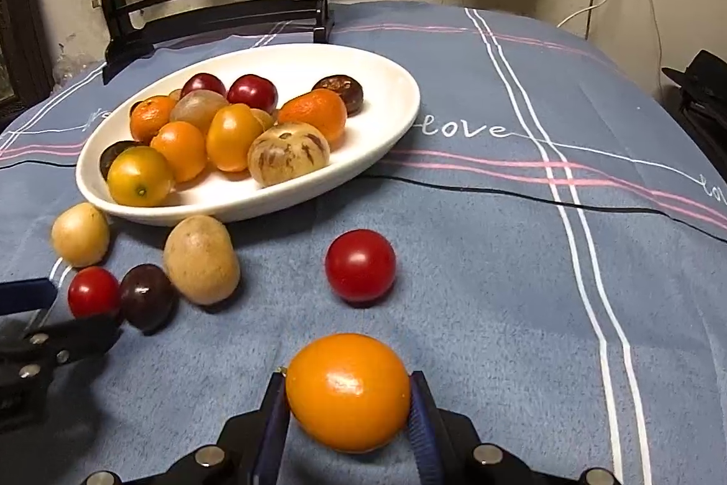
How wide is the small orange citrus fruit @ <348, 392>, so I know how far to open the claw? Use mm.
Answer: 35
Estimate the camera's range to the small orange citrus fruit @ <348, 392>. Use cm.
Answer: 9.9
